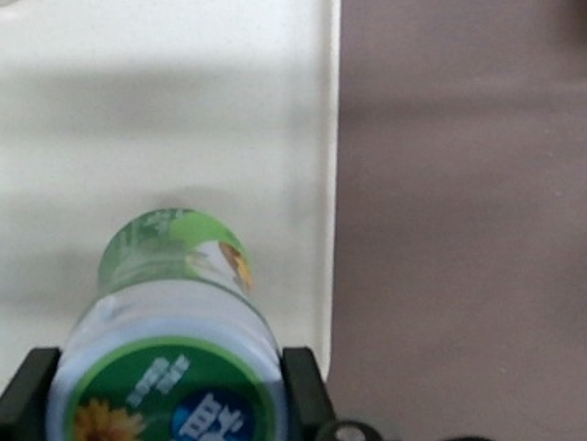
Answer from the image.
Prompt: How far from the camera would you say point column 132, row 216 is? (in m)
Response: The camera is 0.270 m from point column 132, row 216.

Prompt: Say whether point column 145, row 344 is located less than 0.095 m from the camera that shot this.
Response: Nope.

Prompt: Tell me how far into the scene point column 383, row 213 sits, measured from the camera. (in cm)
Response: I'd say 28.5 cm.

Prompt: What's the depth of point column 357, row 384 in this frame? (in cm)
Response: That's 31.6 cm.

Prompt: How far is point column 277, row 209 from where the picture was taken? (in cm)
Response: It's about 27.6 cm away.

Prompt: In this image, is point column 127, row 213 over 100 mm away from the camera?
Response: Yep.

